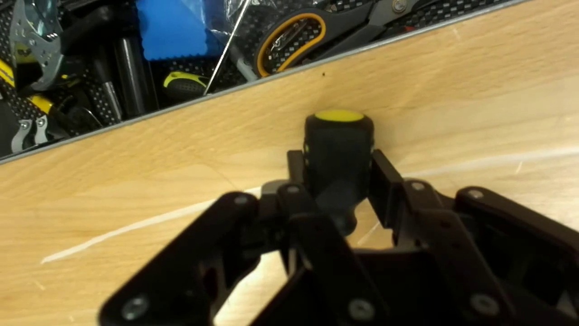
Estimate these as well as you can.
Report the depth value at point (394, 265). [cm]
8.8 cm
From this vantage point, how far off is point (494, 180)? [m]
0.172 m
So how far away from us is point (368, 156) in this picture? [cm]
14.6 cm
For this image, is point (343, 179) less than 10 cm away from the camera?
no
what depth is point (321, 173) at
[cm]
14.7 cm
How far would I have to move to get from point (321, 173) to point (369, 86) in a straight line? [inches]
2.2 in
